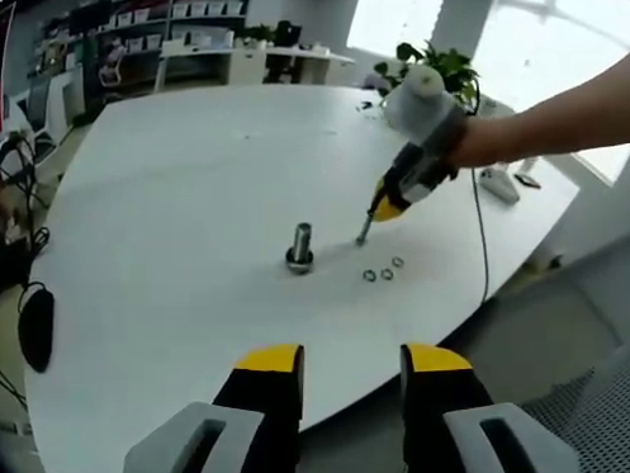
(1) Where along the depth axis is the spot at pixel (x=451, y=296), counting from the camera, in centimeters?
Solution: About 35.0 centimeters.
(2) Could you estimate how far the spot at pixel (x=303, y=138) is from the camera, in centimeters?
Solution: About 65.9 centimeters.
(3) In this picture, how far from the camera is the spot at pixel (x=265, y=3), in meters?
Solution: About 3.465 meters.
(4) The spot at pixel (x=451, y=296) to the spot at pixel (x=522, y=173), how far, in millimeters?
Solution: About 928 millimeters.
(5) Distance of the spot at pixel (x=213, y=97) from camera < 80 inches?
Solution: Yes.
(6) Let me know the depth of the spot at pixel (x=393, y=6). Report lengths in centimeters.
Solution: About 286.9 centimeters.
